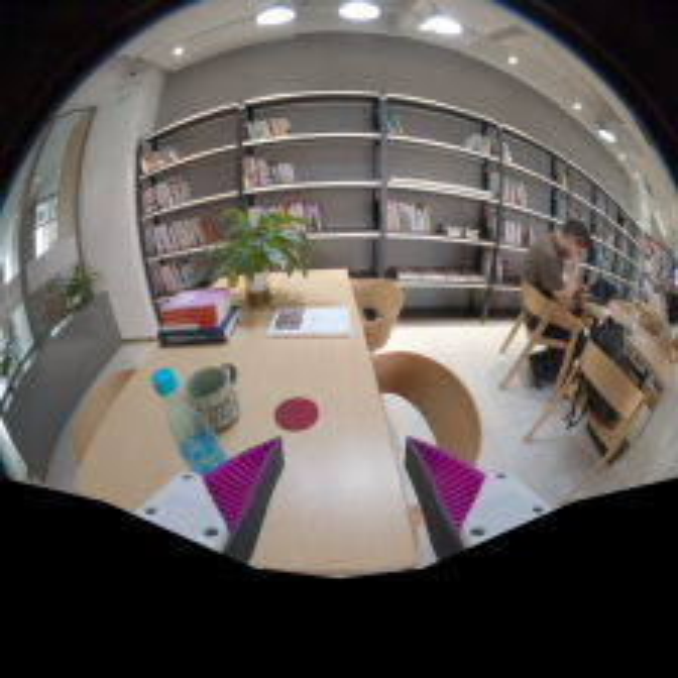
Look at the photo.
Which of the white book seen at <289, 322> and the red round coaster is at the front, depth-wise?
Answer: red round coaster
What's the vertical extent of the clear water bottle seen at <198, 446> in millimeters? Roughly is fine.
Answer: 224
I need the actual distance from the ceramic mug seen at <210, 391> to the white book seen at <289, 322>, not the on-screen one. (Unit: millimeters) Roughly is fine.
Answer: 365
